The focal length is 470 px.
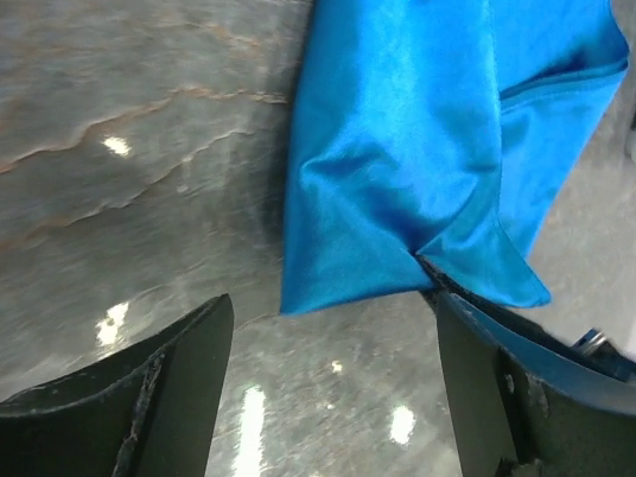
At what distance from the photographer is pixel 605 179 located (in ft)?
1.360

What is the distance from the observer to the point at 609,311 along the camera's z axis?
0.562 m

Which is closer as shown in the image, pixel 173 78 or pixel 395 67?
pixel 173 78

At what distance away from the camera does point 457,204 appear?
0.237 meters

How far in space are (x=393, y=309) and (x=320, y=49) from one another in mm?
141

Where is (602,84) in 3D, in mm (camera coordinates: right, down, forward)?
(176, -95, 280)

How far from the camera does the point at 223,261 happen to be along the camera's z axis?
0.172 metres

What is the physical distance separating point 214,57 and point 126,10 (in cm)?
2.8

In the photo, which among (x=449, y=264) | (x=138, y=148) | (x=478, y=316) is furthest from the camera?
(x=449, y=264)

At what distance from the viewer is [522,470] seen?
8.0cm

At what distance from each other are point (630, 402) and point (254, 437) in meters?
0.176

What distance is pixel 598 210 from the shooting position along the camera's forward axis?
0.426 m

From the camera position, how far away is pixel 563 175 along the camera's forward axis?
0.291 m

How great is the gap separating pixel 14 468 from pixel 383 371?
22.8cm

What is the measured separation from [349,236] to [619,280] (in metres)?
0.514

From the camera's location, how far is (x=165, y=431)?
9.2 cm

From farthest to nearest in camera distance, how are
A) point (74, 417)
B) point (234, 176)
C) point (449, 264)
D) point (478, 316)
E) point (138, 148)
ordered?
point (449, 264)
point (234, 176)
point (138, 148)
point (478, 316)
point (74, 417)

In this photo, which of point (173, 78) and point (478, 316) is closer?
point (478, 316)

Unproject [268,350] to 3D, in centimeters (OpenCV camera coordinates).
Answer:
(-2.1, 4.8, 20.0)

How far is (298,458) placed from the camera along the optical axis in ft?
0.771

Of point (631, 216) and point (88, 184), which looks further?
point (631, 216)

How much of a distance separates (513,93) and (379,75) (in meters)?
0.116

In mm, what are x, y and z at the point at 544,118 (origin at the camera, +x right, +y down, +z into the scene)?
(135, -72, 272)
